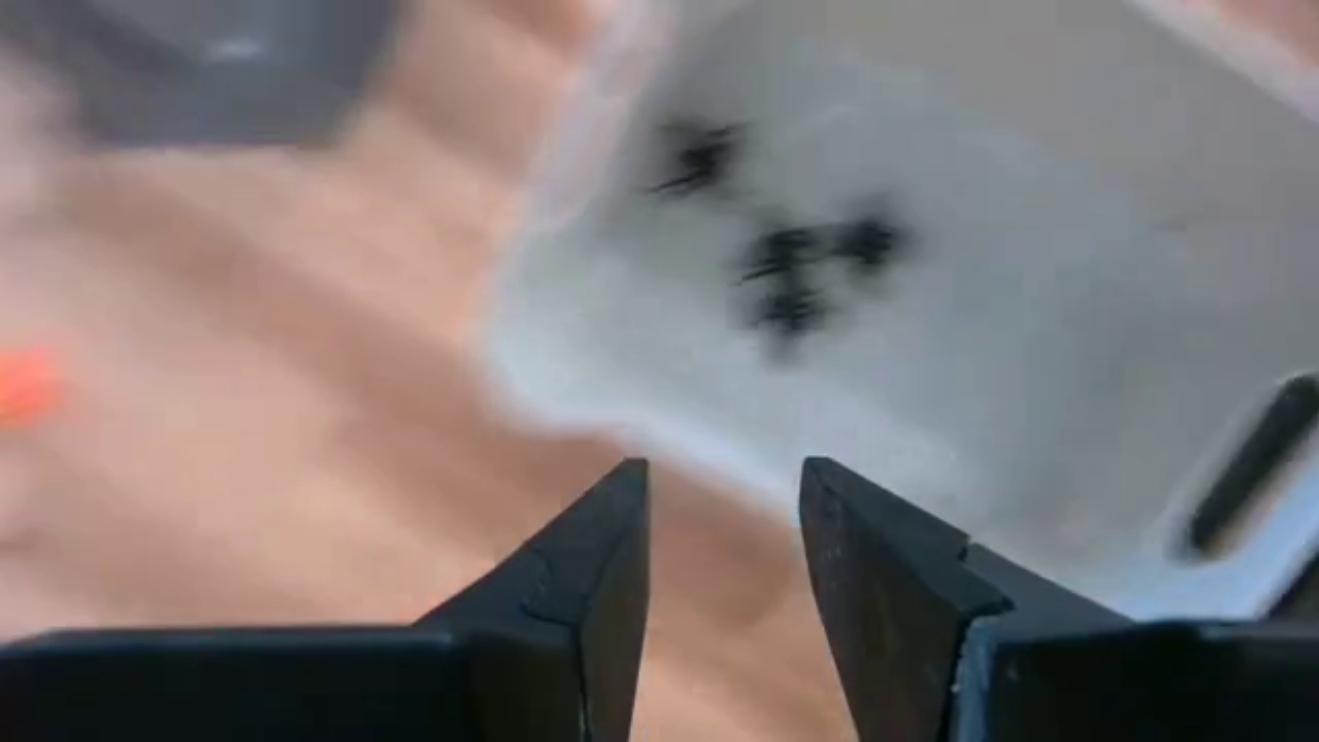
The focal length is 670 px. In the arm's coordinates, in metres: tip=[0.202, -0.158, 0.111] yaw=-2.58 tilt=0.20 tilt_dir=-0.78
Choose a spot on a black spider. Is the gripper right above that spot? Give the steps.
Black spider: pixel (707, 145)
Spot straight below the gripper: (717, 364)
Offset right in the image ≈ -0.004 m
Offset up in the image ≈ 0.072 m
Image right, in the arm's axes = (cos(yaw), sin(yaw)) = (cos(-2.58), sin(-2.58)) = (-0.846, -0.533)
Image up, in the arm's axes = (-sin(yaw), cos(yaw)) = (0.533, -0.846)
Move = offset right × image right + offset up × image up = -0.004 × (-0.846, -0.533) + 0.072 × (0.533, -0.846) = (0.042, -0.059) m
New position = tip + move = (0.202, -0.158) + (0.042, -0.059) = (0.244, -0.217) m
Distance to move = √(0.042² + (-0.059)²) = 0.072 m
Lined up (within 0.02 m)? 0.072 ≥ 0.02, so no
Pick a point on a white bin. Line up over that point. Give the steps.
White bin: pixel (1037, 382)
Spot straight below the gripper: (717, 364)
Offset right in the image ≈ 0.111 m
Offset up in the image ≈ -0.005 m
Image right, in the arm's axes = (cos(yaw), sin(yaw)) = (cos(-2.58), sin(-2.58)) = (-0.846, -0.533)
Image up, in the arm's axes = (-sin(yaw), cos(yaw)) = (0.533, -0.846)
Move = offset right × image right + offset up × image up = 0.111 × (-0.846, -0.533) + (-0.005) × (0.533, -0.846) = (-0.097, -0.055) m
New position = tip + move = (0.202, -0.158) + (-0.097, -0.055) = (0.105, -0.213) m
Distance to move = √((-0.097)² + (-0.055)²) = 0.112 m
Lined up already (within 0.02 m)? 0.112 ≥ 0.02, so no
